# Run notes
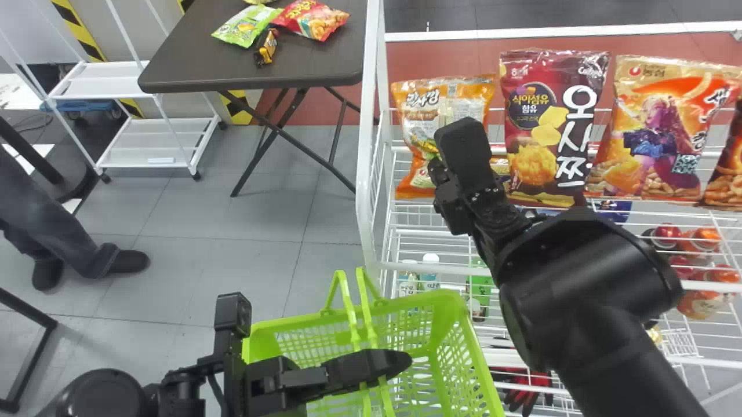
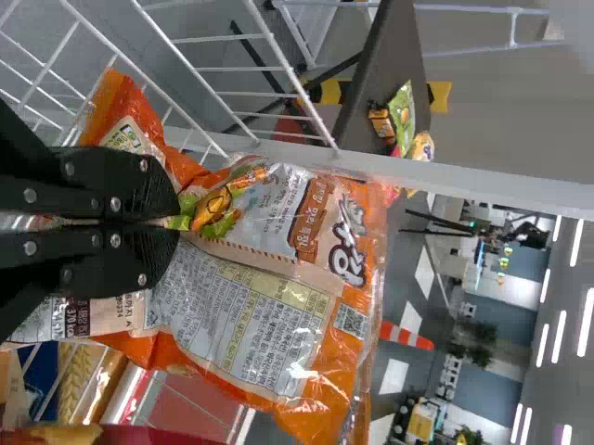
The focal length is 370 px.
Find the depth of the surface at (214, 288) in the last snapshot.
15.9 cm, roughly.
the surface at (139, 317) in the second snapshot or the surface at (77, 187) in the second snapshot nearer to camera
The nearer one is the surface at (77, 187) in the second snapshot.
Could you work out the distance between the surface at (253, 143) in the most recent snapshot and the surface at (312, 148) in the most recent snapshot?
Around 5.8 cm.
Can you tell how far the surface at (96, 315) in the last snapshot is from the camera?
14.4 cm, roughly.
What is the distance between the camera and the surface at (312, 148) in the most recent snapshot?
Roughly 27.4 cm.
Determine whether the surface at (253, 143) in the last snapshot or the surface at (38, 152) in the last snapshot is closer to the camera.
That would be the surface at (38, 152) in the last snapshot.
